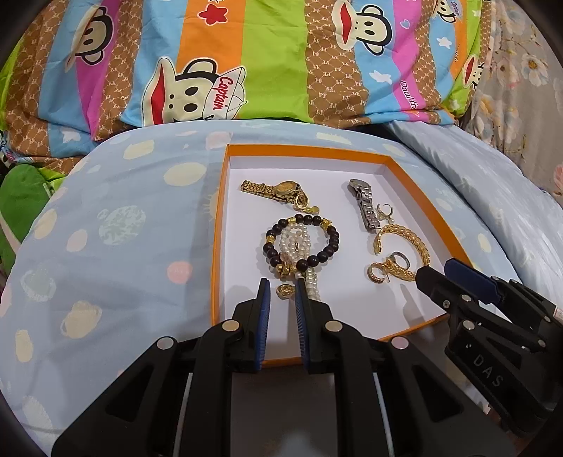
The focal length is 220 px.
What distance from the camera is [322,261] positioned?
0.510 feet

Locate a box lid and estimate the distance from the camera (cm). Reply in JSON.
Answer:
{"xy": [436, 225], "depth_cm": 18.4}

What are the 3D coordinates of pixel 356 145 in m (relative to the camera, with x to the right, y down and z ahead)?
(0.132, -0.146, 0.345)

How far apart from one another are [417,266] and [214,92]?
1.429 feet

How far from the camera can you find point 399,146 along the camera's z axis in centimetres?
40.1

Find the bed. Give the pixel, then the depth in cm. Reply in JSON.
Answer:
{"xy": [123, 229], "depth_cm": 15.9}

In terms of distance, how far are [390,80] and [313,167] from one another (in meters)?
0.430

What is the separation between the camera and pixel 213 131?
0.305 meters

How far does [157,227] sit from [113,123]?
0.366m

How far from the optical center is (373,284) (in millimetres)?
151

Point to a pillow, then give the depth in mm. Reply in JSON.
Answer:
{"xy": [274, 59], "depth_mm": 357}

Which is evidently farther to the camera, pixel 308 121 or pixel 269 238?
pixel 308 121

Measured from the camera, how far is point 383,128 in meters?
0.445

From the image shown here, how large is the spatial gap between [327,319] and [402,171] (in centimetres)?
22.3

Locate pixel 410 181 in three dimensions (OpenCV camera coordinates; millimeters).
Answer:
(153, -56, 220)

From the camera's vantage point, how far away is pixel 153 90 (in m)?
0.312

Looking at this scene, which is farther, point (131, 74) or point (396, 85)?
point (396, 85)

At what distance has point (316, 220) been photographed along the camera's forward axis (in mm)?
187

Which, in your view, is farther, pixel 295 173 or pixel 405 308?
pixel 295 173

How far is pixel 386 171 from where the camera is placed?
257 mm

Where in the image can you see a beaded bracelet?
[302, 242]
